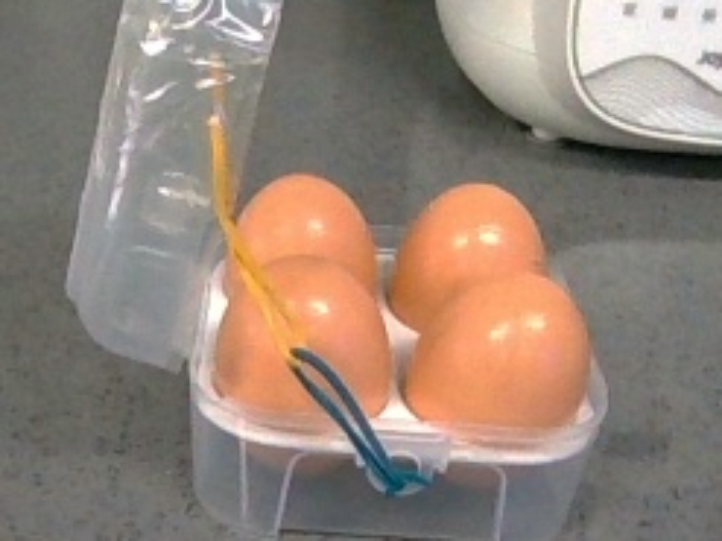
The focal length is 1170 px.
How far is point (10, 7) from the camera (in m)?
0.684
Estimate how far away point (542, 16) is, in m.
0.455
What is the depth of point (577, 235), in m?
0.439
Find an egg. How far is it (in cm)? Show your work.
Position in the image: (477, 235)
Edges: (394, 279), (531, 214)
Size in pixels = √((531 - 394)² + (279 - 214)²) = 152 px
Actual size ≈ 4.0 cm
Distance from the camera = focal length · actual size / size in pixels = 1170 · 4.0 / 152 = 30.8 cm
